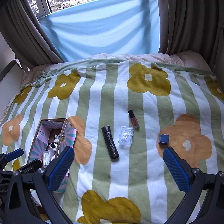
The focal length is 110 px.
does the black roll at (x=110, y=142) exceed 20 in in distance from the camera Answer: no
does the red lip gloss tube at (x=133, y=119) exceed 40 in in distance from the camera Answer: no
does the striped flower blanket at (x=110, y=96) exceed 11 in in distance from the camera Answer: yes
does the small blue cube at (x=164, y=139) exceed 8 in in distance from the camera Answer: yes
does the surface at (x=73, y=35) exceed 50 in in distance from the camera Answer: no
does the surface at (x=42, y=72) exceed 19 in in distance from the camera Answer: yes
Compute the depth of the surface at (x=105, y=33) in camera coordinates. Use inches. Answer: 31.4 in
